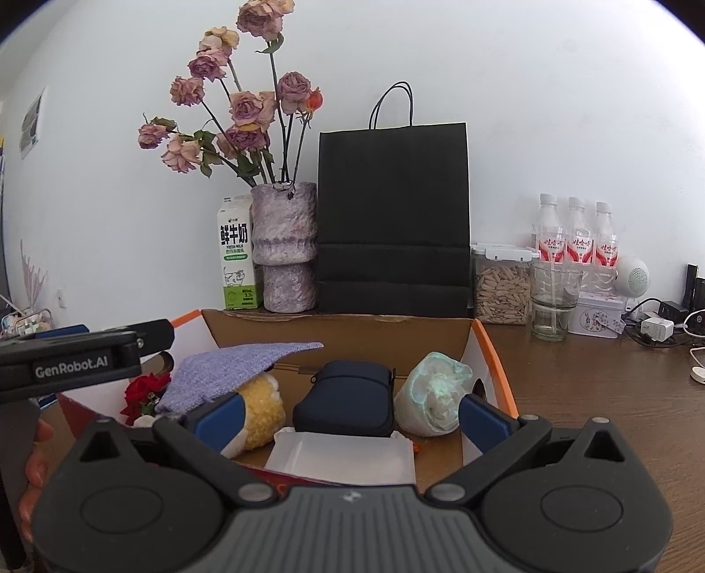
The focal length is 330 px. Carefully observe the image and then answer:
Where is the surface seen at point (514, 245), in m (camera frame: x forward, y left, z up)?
(0.557, -0.305, 0.139)

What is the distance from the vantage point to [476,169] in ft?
1.756

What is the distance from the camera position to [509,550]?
0.122ft

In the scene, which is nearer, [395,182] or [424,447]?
[424,447]

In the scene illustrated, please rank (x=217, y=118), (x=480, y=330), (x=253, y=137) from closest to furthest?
(x=480, y=330)
(x=253, y=137)
(x=217, y=118)

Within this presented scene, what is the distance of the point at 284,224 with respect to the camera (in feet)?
1.790

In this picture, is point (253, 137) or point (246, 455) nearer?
point (246, 455)

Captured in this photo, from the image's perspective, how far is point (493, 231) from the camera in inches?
22.11

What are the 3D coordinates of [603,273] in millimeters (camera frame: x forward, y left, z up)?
(474, -465, 84)

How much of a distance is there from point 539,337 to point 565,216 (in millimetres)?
241

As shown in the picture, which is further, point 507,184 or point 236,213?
point 236,213

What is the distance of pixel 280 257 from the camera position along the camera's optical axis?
562mm

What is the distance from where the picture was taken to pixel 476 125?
50.7 centimetres

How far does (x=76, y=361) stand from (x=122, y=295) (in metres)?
1.015

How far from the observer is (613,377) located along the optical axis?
0.307 meters

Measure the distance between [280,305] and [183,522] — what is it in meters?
0.579

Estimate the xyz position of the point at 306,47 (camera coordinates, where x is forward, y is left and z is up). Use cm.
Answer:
(53.1, 10.4, 59.5)

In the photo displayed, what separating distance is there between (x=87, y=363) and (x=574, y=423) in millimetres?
360

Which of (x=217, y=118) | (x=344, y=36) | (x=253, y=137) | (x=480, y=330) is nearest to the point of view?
(x=480, y=330)

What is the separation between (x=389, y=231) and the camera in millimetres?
510

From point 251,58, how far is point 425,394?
2.642 ft

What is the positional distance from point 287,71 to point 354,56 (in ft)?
0.502

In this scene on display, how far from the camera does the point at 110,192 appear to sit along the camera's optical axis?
0.794 metres
